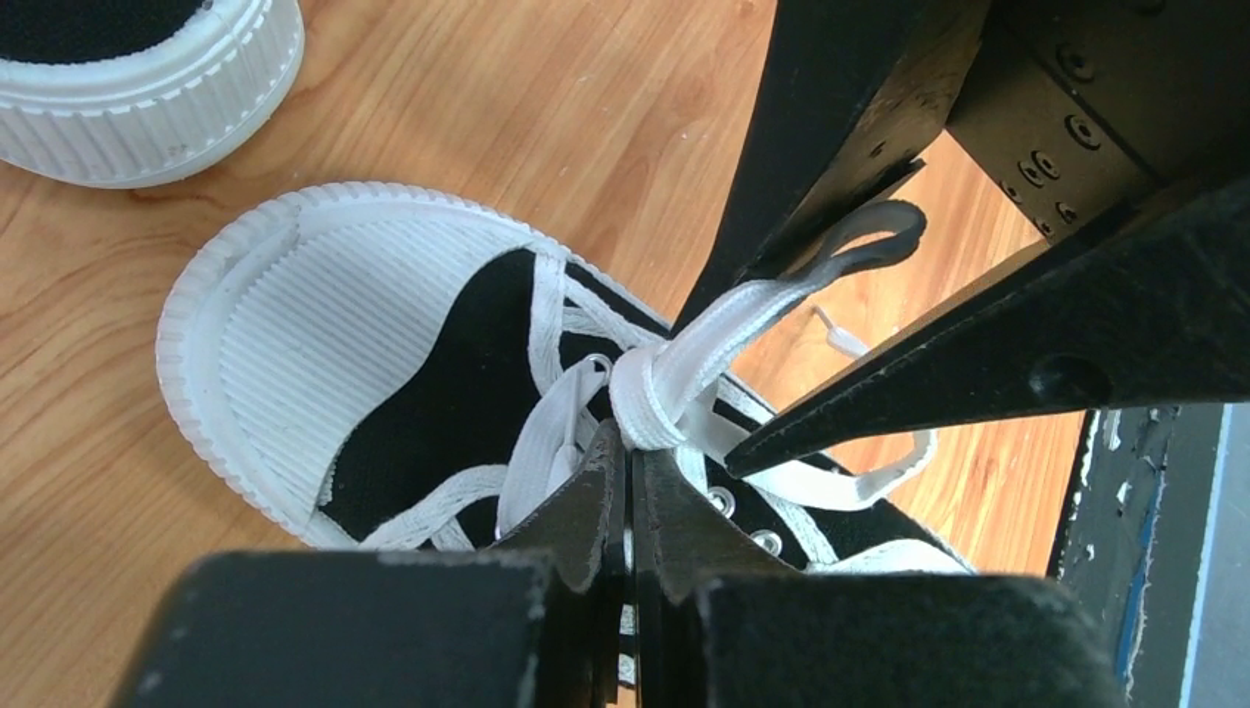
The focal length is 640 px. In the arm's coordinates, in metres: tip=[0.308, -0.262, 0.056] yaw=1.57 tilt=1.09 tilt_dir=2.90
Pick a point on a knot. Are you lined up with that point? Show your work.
Knot: at (649, 427)
Where the gripper would land if lowered straight down: (630, 434)
Error right in the picture ≈ -0.012 m (measured parallel to the ground, though from here the point appears right of the landing spot)
Error up in the picture ≈ 0.000 m
Picture right, in the arm's axes = (cos(yaw), sin(yaw)) = (cos(1.57), sin(1.57)) = (0.001, 1.000)
Picture up, in the arm's axes = (-sin(yaw), cos(yaw)) = (-1.000, 0.001)
Move = error right × picture right + error up × picture up = -0.012 × (0.001, 1.000) + 0.000 × (-1.000, 0.001) = (0.000, -0.012) m
Goal = tip + move = (0.308, -0.262) + (0.000, -0.012) = (0.308, -0.274) m
Distance to move = √(0.000² + (-0.012)²) = 0.012 m
Lined up (within 0.02 m)? 0.012 < 0.02, so yes
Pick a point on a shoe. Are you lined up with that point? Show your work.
Shoe: at (145, 81)
Where the gripper would land if lowered straight down: (630, 434)
Error right in the picture ≈ -0.100 m
Error up in the picture ≈ 0.062 m
Picture right, in the arm's axes = (cos(yaw), sin(yaw)) = (cos(1.57), sin(1.57)) = (0.001, 1.000)
Picture up, in the arm's axes = (-sin(yaw), cos(yaw)) = (-1.000, 0.001)
Move = error right × picture right + error up × picture up = -0.100 × (0.001, 1.000) + 0.062 × (-1.000, 0.001) = (-0.062, -0.100) m
Goal = tip + move = (0.308, -0.262) + (-0.062, -0.100) = (0.246, -0.362) m
Distance to move = √((-0.062)² + (-0.100)²) = 0.118 m
Lined up (within 0.02 m)? 0.118 ≥ 0.02, so no
